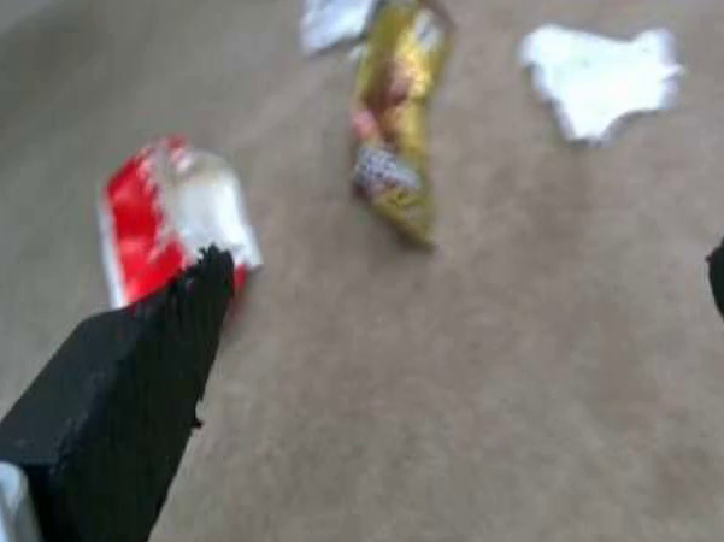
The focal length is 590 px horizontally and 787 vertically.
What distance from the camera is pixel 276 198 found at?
0.446m

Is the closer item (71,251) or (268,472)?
(268,472)

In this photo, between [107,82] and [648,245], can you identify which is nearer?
[648,245]

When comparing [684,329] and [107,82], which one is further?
[107,82]

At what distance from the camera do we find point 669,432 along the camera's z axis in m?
0.320

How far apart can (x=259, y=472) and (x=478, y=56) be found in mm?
299

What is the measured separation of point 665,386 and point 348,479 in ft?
0.631

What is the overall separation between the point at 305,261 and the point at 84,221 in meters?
0.180

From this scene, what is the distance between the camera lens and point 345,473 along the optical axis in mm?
345

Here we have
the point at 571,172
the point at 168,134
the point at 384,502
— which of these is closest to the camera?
the point at 384,502

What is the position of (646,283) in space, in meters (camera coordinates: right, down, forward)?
(0.185, 0.006, 0.362)

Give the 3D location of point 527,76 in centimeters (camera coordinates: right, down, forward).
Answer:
(13.3, -11.7, 45.8)

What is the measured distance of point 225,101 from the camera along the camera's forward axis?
1.648ft

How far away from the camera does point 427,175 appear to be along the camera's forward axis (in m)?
0.431

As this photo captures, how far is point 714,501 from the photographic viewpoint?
300mm

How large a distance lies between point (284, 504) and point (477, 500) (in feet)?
0.363

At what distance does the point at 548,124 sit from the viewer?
1.421 ft

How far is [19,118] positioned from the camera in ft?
1.756

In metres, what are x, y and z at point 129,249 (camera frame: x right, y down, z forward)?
(-0.161, -0.011, 0.432)

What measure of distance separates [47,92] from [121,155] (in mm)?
108

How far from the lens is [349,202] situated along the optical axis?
432 millimetres

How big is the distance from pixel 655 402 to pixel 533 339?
0.253ft

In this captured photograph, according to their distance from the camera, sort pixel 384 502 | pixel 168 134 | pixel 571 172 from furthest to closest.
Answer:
pixel 168 134
pixel 571 172
pixel 384 502
